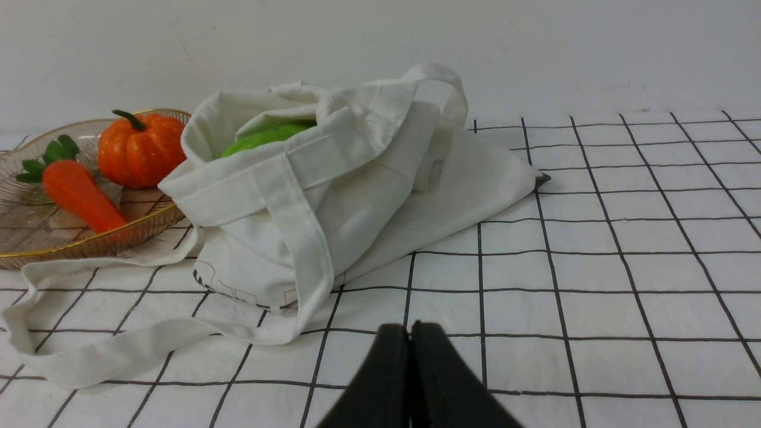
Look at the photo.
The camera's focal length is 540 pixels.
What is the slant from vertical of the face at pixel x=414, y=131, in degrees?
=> about 19°
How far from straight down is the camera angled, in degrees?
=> about 55°
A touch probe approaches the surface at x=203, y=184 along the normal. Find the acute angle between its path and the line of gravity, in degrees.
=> about 72°
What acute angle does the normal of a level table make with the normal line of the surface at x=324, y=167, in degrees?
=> about 58°
